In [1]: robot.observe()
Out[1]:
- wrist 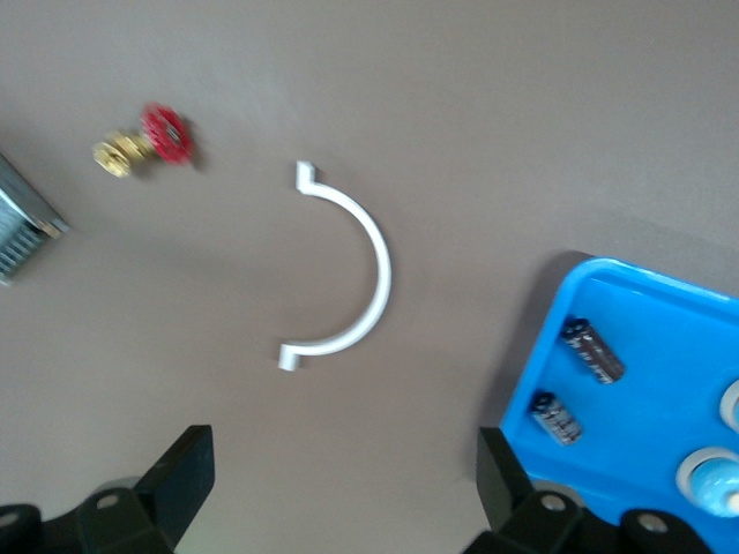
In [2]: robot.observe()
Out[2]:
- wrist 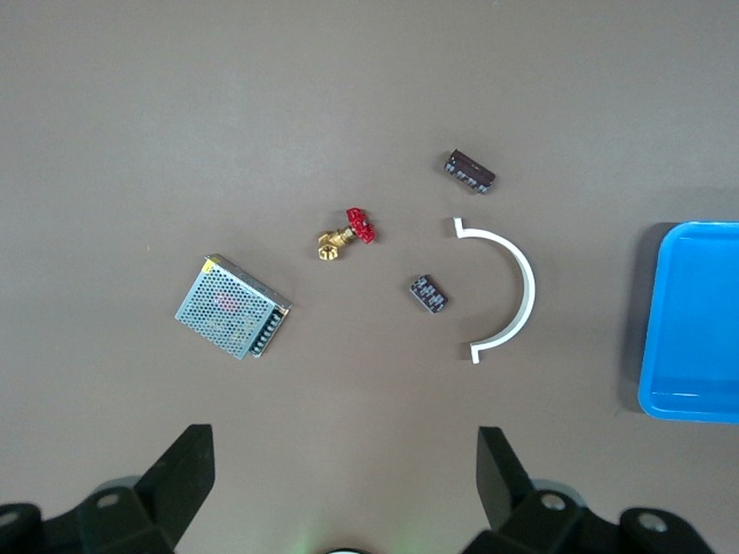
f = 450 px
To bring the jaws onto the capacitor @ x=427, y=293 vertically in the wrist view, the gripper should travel 0.4 inches up.
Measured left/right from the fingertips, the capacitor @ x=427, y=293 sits 3.2 inches to the right.
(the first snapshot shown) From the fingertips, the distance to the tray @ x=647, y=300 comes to 15.1 inches.
